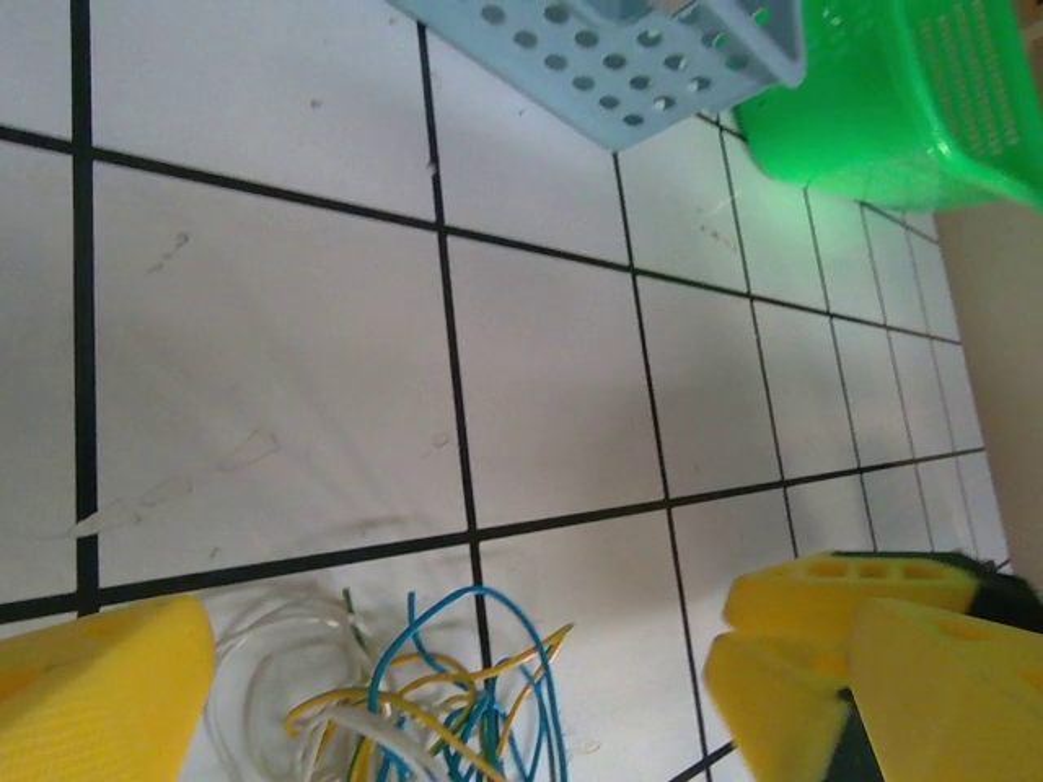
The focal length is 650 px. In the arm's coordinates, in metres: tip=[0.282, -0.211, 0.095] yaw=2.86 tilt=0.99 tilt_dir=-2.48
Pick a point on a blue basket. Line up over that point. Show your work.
Blue basket: at (621, 49)
Going straight down, the gripper lands at: (285, 608)
Gap right in the image ~ 0.079 m
Gap up in the image ~ 0.185 m
Image right, in the arm's axes = (cos(yaw), sin(yaw)) = (cos(2.86), sin(2.86)) = (-0.961, 0.278)
Image up, in the arm's axes = (-sin(yaw), cos(yaw)) = (-0.278, -0.961)
Move = gap right * image right + gap up * image up = 0.079 * (-0.961, 0.278) + 0.185 * (-0.278, -0.961) = (-0.127, -0.156) m
New position = tip + move = (0.282, -0.211) + (-0.127, -0.156) = (0.155, -0.367) m
Distance to move = sqrt((-0.127)**2 + (-0.156)**2) = 0.201 m
Lined up to begin with (within 0.02 m)? 0.201 >= 0.02, so no
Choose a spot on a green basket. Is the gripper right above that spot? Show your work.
Green basket: at (913, 98)
Going straight down, the gripper lands at: (285, 608)
Gap right in the image ~ 0.217 m
Gap up in the image ~ 0.213 m
Image right, in the arm's axes = (cos(yaw), sin(yaw)) = (cos(2.86), sin(2.86)) = (-0.961, 0.278)
Image up, in the arm's axes = (-sin(yaw), cos(yaw)) = (-0.278, -0.961)
Move = gap right * image right + gap up * image up = 0.217 * (-0.961, 0.278) + 0.213 * (-0.278, -0.961) = (-0.268, -0.144) m
New position = tip + move = (0.282, -0.211) + (-0.268, -0.144) = (0.014, -0.355) m
Distance to move = sqrt((-0.268)**2 + (-0.144)**2) = 0.304 m
Lined up (within 0.02 m)? 0.304 >= 0.02, so no
